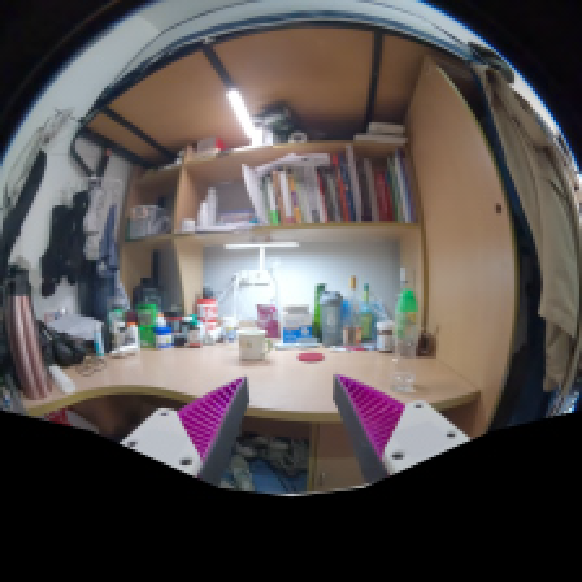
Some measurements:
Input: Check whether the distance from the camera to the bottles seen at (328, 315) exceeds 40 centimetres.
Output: yep
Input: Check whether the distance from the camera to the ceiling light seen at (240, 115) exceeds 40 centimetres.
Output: yep
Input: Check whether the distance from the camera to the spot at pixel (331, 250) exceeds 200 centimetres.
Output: nope
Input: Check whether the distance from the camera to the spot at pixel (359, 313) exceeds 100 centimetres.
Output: nope
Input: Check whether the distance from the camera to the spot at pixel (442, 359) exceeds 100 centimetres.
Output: nope
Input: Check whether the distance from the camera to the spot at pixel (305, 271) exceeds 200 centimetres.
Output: nope
